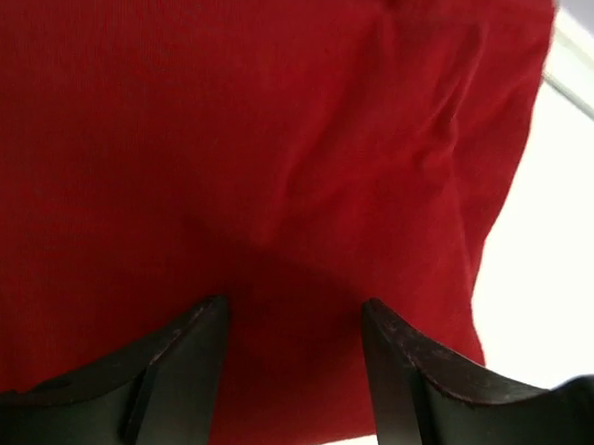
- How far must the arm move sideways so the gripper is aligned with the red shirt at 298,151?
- right by 0.2 centimeters
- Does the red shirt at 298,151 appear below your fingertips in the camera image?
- no
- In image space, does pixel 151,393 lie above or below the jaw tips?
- below
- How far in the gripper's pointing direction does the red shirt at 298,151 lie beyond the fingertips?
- 4.4 centimeters
